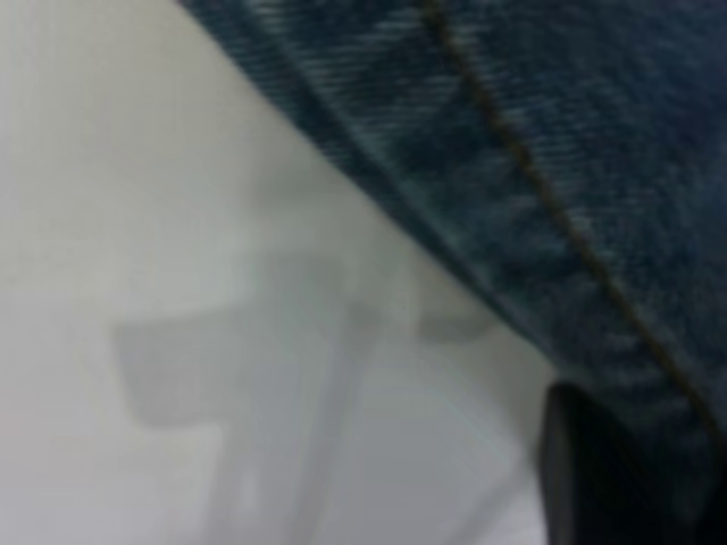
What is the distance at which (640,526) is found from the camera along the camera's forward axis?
0.09 meters

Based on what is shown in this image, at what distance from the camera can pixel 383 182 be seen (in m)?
0.13

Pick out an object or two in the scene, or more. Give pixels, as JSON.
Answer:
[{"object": "stitched hem", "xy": [532, 173]}]

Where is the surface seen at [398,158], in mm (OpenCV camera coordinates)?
(5, -23, 128)

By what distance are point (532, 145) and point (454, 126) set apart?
0.048ft

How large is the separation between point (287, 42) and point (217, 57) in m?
0.01

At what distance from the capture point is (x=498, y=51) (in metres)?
0.12

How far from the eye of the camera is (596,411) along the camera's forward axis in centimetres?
11.6

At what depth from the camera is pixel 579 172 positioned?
12.9 centimetres

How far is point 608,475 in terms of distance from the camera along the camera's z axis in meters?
0.10

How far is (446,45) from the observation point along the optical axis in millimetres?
123

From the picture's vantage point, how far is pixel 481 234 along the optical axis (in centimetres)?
13.4

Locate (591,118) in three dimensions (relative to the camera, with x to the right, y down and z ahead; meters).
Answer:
(0.040, -0.029, 0.126)
